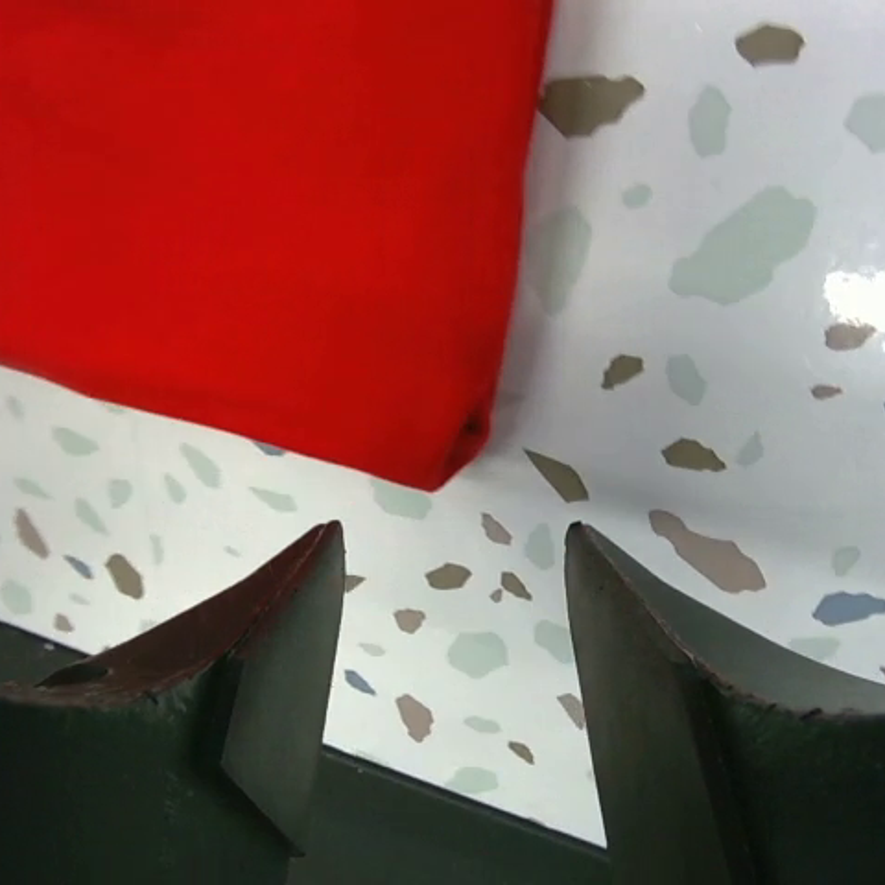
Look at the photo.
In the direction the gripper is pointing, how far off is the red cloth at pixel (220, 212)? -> 2.4 in
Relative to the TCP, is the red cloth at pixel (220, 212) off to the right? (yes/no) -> No
